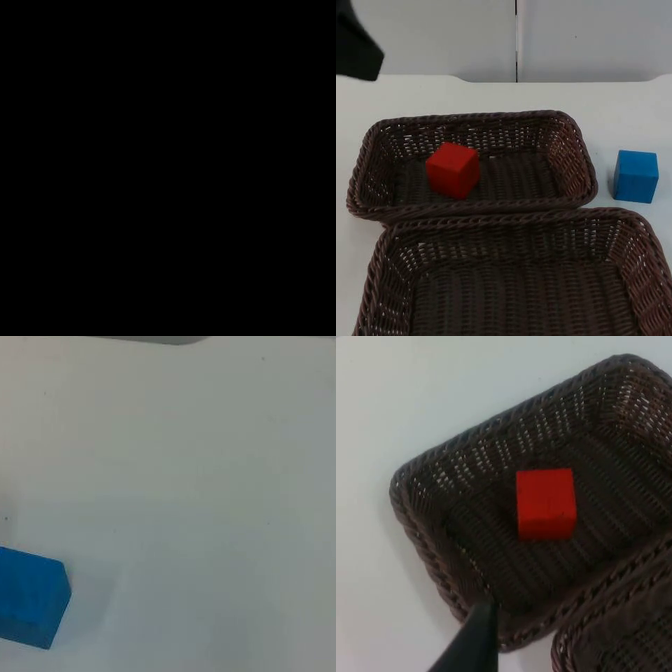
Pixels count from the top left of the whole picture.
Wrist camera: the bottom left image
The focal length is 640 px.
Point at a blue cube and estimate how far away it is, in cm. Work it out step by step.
Location: (21, 596)
Edge pixels: (9, 639), (32, 553)
Size in pixels = sqrt((32 - 9)^2 + (639 - 553)^2) = 89 px
Real size ≈ 6.4 cm
Depth = focal length * real size / size in pixels = 640 * 6.4 / 89 = 46.0 cm
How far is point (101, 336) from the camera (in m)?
0.665
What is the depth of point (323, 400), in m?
0.592
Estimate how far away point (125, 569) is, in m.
0.498
